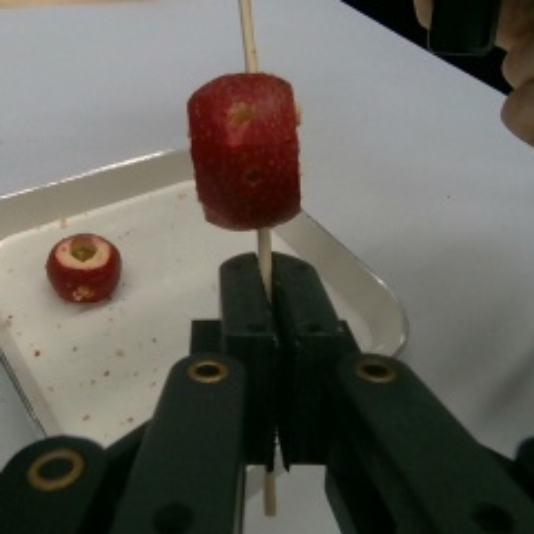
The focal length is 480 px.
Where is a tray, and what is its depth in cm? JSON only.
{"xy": [90, 354], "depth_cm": 18.1}
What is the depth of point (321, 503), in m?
0.16
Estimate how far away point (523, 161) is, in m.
0.35
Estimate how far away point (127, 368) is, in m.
0.18
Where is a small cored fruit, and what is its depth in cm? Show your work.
Position in the image: (83, 261)
Edges: (47, 268), (121, 268)
Size in pixels = 121 − 47 = 74 px
True size ≈ 2.8 cm
Distance = focal length × true size ÷ size in pixels = 480 × 2.8 ÷ 74 = 18.2 cm
